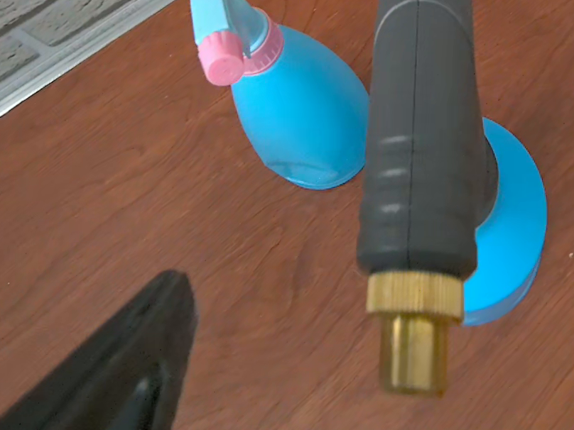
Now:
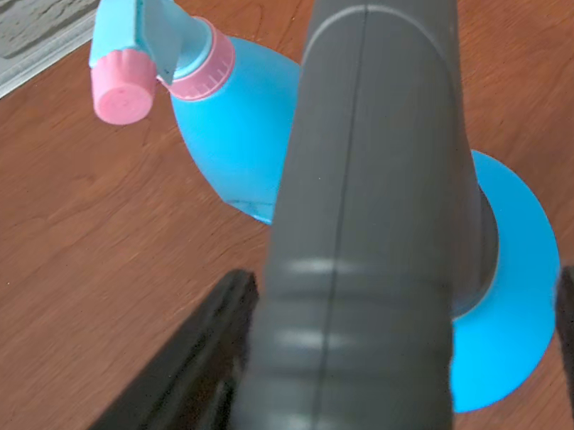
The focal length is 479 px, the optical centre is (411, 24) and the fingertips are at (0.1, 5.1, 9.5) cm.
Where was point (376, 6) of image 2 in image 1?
out of view
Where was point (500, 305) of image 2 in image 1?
[499, 228]
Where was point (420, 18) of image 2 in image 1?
[452, 6]
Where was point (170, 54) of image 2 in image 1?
[245, 35]
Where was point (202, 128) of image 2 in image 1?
[256, 99]
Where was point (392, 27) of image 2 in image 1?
[435, 12]
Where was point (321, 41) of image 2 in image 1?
[389, 20]
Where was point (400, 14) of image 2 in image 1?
[440, 4]
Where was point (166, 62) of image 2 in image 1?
[245, 41]
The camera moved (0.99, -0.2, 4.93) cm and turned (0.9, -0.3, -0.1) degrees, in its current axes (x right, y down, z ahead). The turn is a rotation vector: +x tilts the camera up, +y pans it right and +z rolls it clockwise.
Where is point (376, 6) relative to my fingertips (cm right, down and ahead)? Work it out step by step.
Match in image 1: out of view, so can't triangulate
Depth ~ 8.1 cm
Right of the camera = (x - centre x) * depth / focal length = (376 - 411) * 8.1 / 479 = -0.6 cm
Down from the camera = (y - centre y) * depth / focal length = (6 - 24) * 8.1 / 479 = -0.3 cm
From the fingertips = (right, down, depth) - fingertips = (-0.6, -0.3, 8.1) - (0.1, 5.1, 9.5) = (-0.7, -5.4, -1.4) cm
If I closed now, would that point be between the fingertips? no
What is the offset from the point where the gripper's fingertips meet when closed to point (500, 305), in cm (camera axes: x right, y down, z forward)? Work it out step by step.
Match in image 1: (499, 228)
Lens distortion: small
Corrected for the turn = (499, 228) rotated by (-0.9, 0.3, 0.1) degrees = (502, 237)
Shift in y = 237 - 305 = -68 px
Pixels from centre = 237 - 24 = 213 px
Depth = (focal length * move down - pixels from centre * move ahead) / shift = (479 * (-0.2) - 213 * 4.93) / (-68) = (-95.8 - 1050.09) / (-68) = -1145.89 / (-68) = 16.9 cm
Right of the camera ~ 3.1 cm
Down from the camera ~ 9.3 cm
From the fingertips = (right, down, depth) - fingertips = (3.1, 9.3, 16.9) - (0.1, 5.1, 9.5) = (3.0, 4.2, 7.4) cm
If I closed now, would that point be between the fingertips? no
